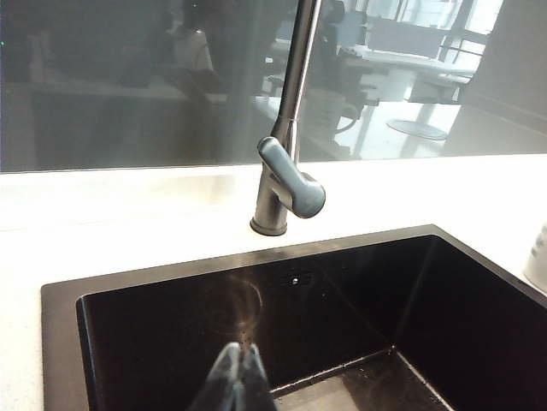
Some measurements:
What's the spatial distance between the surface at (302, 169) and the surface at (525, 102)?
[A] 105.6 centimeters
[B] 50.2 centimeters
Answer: [B]
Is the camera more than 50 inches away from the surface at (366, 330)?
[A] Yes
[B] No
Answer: [B]
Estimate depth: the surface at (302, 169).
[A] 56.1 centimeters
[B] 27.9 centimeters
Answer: [A]
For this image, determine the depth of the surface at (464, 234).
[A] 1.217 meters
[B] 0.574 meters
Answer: [B]
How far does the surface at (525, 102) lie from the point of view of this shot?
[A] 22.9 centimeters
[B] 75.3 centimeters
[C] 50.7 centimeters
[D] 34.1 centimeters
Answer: [B]
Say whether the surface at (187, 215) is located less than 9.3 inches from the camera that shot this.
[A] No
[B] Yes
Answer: [A]
